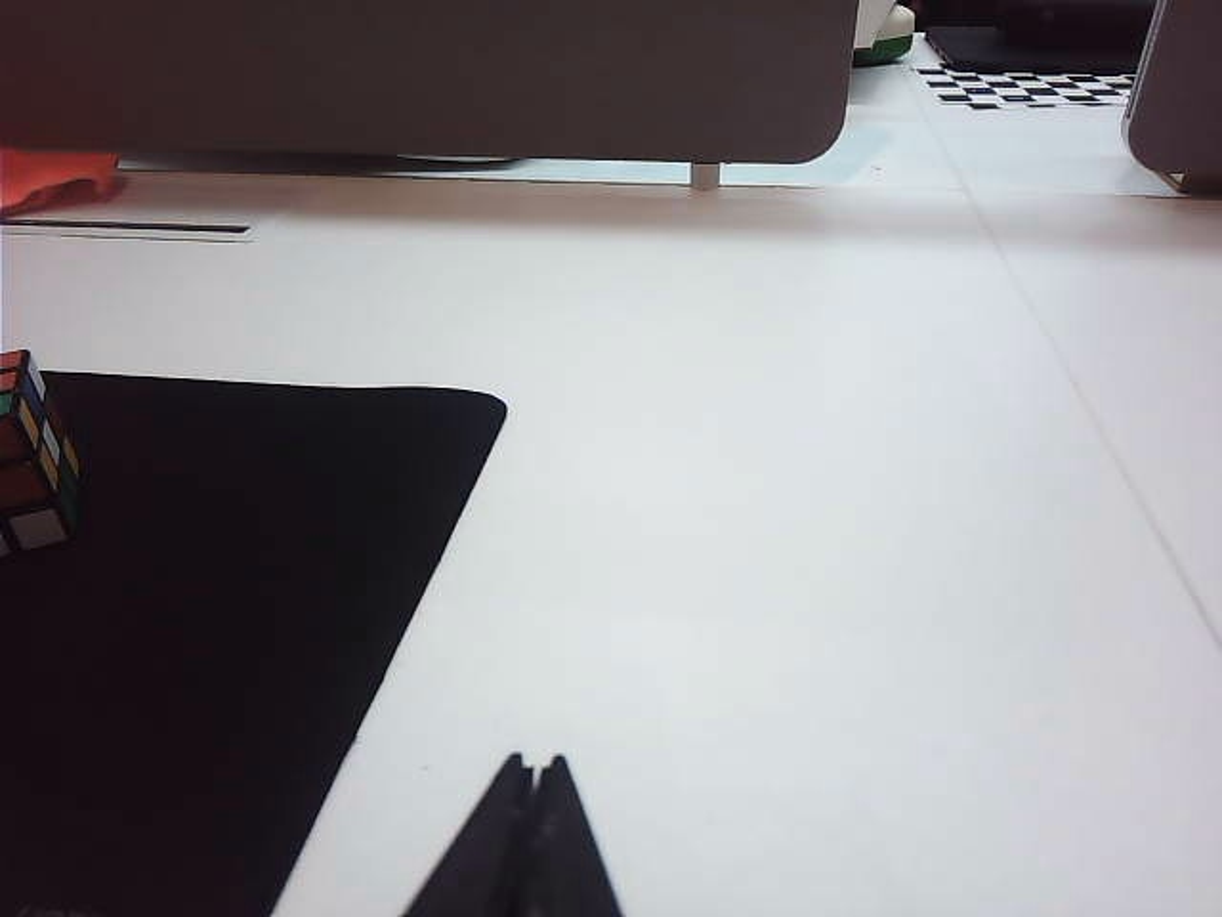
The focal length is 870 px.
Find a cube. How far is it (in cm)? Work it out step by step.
Pixel: (41, 463)
Edges: (40, 377), (40, 547)
Apparent span = 547 - 377 = 170 px
True span ≈ 6.7 cm
Depth = focal length * true span / apparent span = 870 * 6.7 / 170 = 34.3 cm
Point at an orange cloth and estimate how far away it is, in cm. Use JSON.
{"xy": [31, 176], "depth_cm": 67.7}
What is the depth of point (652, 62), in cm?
63.5
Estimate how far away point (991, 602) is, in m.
0.305
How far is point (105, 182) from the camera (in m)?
0.697
